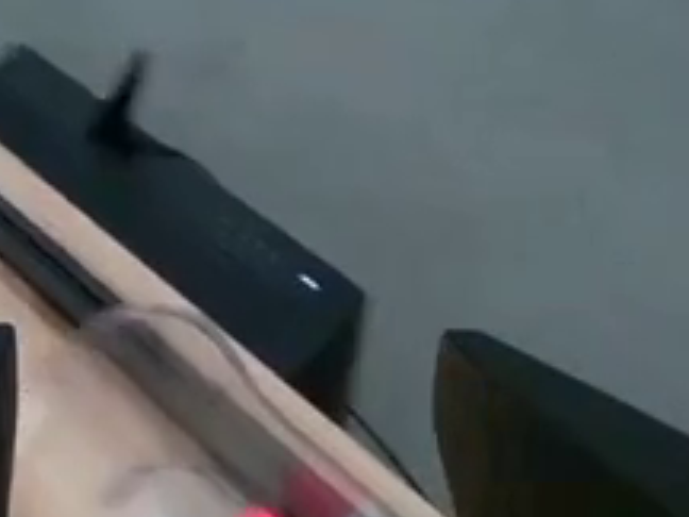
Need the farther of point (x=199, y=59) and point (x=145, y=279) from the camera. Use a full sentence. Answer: As for point (x=199, y=59) and point (x=145, y=279), the farther away is point (x=199, y=59).
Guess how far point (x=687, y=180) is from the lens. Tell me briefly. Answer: Point (x=687, y=180) appears at a camera distance of 66.2 inches.
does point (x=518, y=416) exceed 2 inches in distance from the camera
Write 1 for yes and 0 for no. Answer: 1
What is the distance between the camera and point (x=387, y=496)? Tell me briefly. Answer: The depth at point (x=387, y=496) is 17.4 inches.
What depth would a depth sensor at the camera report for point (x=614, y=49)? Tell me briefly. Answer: The depth at point (x=614, y=49) is 71.4 inches.
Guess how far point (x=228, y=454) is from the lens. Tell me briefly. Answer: The camera's distance to point (x=228, y=454) comes out to 17.4 inches.
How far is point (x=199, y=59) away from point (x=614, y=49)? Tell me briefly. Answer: The distance from point (x=199, y=59) to point (x=614, y=49) is 26.9 inches.
